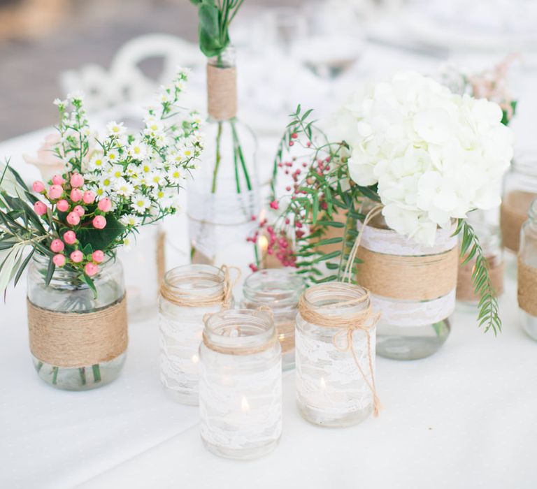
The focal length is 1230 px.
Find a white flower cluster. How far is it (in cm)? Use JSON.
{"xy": [426, 152], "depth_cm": 118.3}
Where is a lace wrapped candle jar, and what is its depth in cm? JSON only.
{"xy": [240, 383], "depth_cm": 113.5}
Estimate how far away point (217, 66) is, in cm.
137.8
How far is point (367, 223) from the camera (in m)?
1.29
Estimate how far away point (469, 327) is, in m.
1.40
